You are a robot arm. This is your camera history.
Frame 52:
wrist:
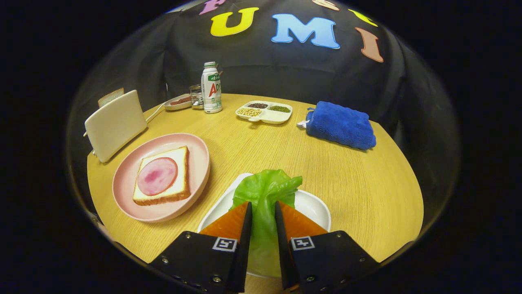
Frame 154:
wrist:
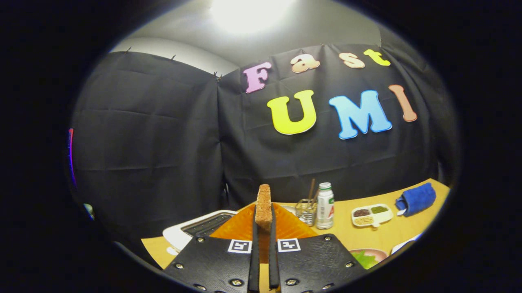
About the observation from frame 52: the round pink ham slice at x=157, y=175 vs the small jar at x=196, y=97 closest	The round pink ham slice
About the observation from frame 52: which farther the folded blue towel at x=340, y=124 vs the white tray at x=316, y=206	The folded blue towel
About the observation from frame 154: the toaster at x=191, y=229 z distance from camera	20 cm
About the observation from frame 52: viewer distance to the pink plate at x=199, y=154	23 cm
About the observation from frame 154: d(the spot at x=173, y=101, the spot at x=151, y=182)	65 cm
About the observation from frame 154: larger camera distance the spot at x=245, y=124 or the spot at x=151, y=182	The spot at x=245, y=124
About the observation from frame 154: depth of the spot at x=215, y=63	139 cm
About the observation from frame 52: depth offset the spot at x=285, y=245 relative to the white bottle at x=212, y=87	-29 cm
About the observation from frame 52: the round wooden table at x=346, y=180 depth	20 cm
